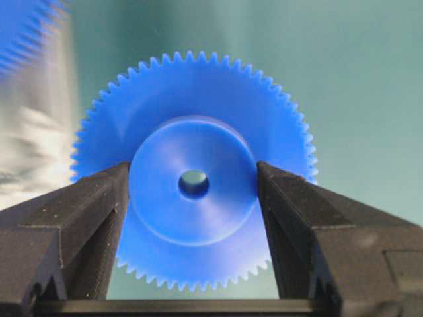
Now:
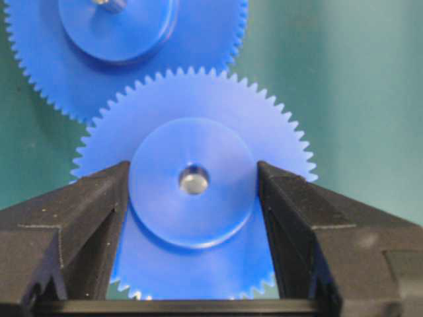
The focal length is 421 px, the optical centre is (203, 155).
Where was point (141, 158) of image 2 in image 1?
moved
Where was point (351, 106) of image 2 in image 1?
hidden
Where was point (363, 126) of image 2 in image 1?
hidden
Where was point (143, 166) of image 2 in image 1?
moved
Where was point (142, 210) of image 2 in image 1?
moved
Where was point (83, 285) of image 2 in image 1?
on the gripper
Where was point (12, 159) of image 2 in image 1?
out of view
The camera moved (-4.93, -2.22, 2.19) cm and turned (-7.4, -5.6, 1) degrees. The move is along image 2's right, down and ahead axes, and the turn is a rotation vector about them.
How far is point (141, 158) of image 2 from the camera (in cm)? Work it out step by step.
In image 1: it moved, so can't triangulate
Depth by eye ≈ 14.4 cm
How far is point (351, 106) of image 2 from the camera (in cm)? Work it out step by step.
In image 1: hidden, so can't triangulate
Depth by eye ≈ 23.7 cm
